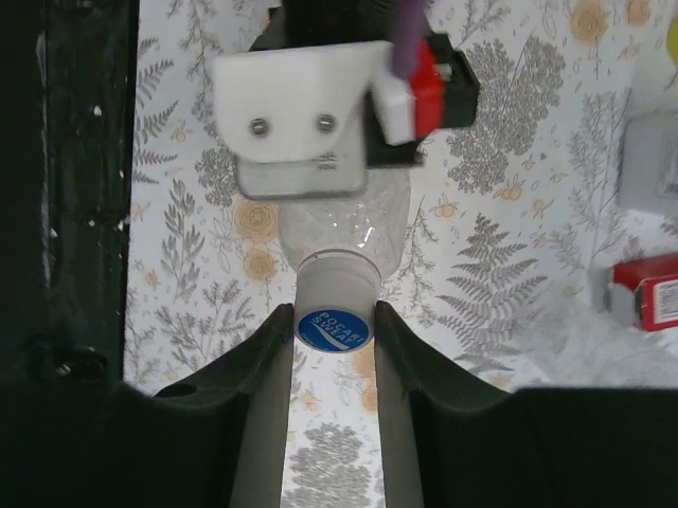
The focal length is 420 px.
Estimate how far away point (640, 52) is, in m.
0.33
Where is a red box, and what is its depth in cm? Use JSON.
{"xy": [643, 291], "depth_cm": 34.2}
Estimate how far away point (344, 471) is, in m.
0.42
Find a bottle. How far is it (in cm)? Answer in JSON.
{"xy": [342, 243], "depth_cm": 14.6}
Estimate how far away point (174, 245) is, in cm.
36.1
